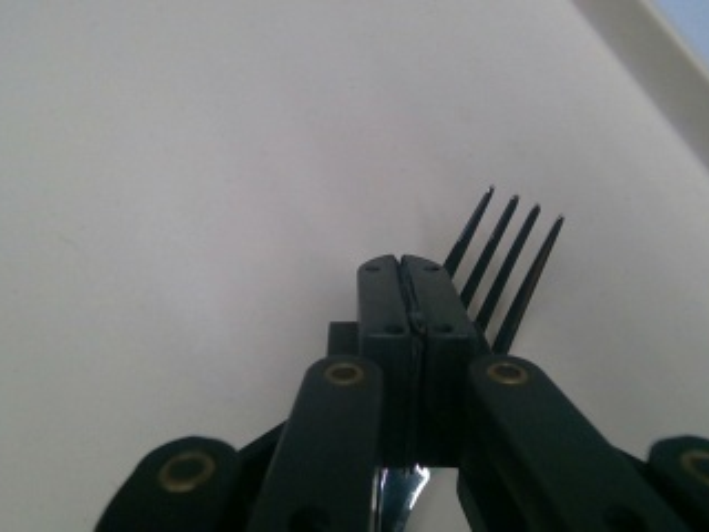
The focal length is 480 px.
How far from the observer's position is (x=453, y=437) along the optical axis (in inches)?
3.10

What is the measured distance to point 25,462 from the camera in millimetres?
115

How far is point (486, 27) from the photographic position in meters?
0.146

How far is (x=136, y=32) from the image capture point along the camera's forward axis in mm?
148

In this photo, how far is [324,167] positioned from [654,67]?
0.097 m

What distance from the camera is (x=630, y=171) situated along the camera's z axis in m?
0.133

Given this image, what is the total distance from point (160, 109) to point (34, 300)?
0.063 m

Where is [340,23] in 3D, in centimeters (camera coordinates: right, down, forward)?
(-0.4, -7.5, 14.8)

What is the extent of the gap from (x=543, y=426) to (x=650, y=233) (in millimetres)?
92

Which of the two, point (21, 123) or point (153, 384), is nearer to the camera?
point (153, 384)

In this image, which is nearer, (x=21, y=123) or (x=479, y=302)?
(x=479, y=302)

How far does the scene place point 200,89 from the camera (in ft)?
0.467

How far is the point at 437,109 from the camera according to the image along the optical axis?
0.457ft

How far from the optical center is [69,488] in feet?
0.373

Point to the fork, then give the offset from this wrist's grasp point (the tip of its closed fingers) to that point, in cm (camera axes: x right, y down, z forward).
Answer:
(510, 264), offset (3.2, -0.9, 1.4)

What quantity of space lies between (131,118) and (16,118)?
1.36 inches

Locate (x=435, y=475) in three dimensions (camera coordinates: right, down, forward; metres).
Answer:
(0.016, 0.041, 0.094)
